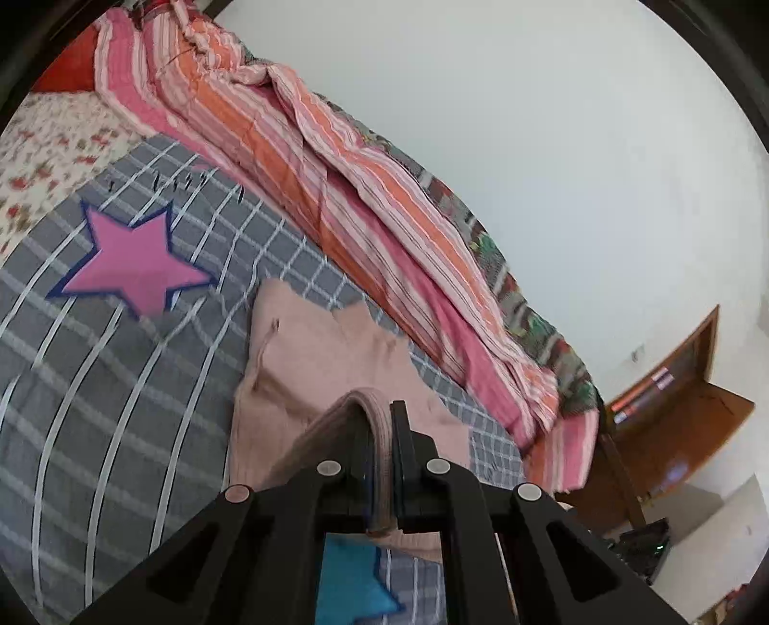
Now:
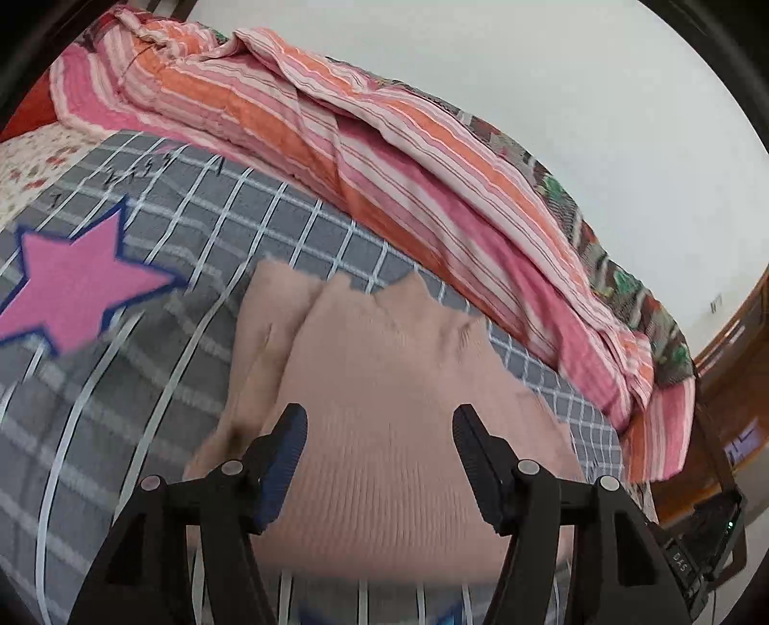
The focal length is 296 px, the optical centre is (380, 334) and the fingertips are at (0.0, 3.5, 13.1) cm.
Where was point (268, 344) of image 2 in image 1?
[273, 336]
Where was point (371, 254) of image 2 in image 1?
[334, 281]
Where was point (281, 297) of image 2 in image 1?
[279, 306]
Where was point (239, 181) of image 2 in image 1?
[252, 211]
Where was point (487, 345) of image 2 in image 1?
[408, 359]
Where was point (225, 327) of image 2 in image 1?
[243, 319]
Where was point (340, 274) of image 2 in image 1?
[311, 293]
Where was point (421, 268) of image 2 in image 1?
[367, 296]
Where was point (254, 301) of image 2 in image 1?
[265, 305]
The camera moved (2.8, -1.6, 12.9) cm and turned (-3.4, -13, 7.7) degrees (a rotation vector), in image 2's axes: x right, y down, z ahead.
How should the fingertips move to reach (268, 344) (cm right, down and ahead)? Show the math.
Same point in image 1: (273, 336)
Lens distortion: small
With the camera's turn undone = (273, 336) rotated by (3.4, 13, -7.7) degrees = (344, 328)
Shift in x = 344 - 268 = 76 px
Pixels from centre = 344 - 380 = -36 px
Depth = (focal length * move right - pixels from centre * move ahead) / shift = (296 * 2.8 - (-36) * 12.9) / 76 = (828.8 - (-464.4)) / 76 = 1293.2 / 76 = 17.0 cm
Right of the camera: about -6.7 cm
Down from the camera: about 0.6 cm
Offset = (right, down, depth) - fingertips = (-6.7, 0.6, 17.0) - (0.0, 3.5, 13.1) = (-6.7, -2.9, 3.9) cm
Between the fingers? no
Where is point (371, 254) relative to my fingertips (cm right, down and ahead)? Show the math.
Same point in image 1: (334, 281)
Lens distortion: small
With the camera's turn undone = (334, 281) rotated by (3.4, 13, -7.7) degrees = (393, 266)
Shift in x = 393 - 371 = 22 px
Pixels from centre = 393 - 380 = 13 px
Depth = (focal length * move right - pixels from centre * move ahead) / shift = (296 * 2.8 - 13 * 12.9) / 22 = (828.8 - 167.7) / 22 = 661.1 / 22 = 30.1 cm
Right of the camera: about -0.9 cm
Down from the camera: about -8.3 cm
Offset = (right, down, depth) - fingertips = (-0.9, -8.3, 30.1) - (0.0, 3.5, 13.1) = (-0.9, -11.8, 17.0) cm
Between the fingers? no
